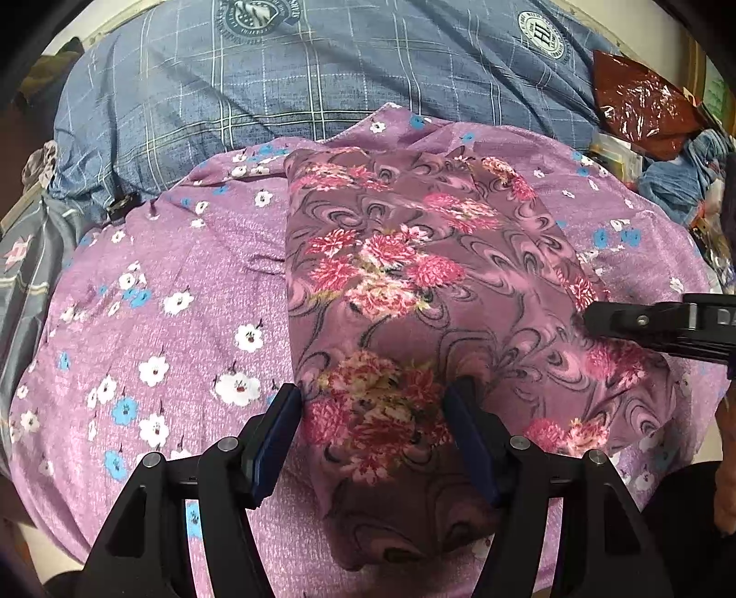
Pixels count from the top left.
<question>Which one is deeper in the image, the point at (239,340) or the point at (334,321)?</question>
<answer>It would be the point at (239,340).</answer>
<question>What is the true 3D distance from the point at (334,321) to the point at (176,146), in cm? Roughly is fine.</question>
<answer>49 cm</answer>
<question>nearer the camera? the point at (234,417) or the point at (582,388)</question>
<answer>The point at (582,388), it seems.</answer>
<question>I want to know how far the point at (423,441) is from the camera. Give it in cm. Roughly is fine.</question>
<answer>Roughly 11 cm.</answer>
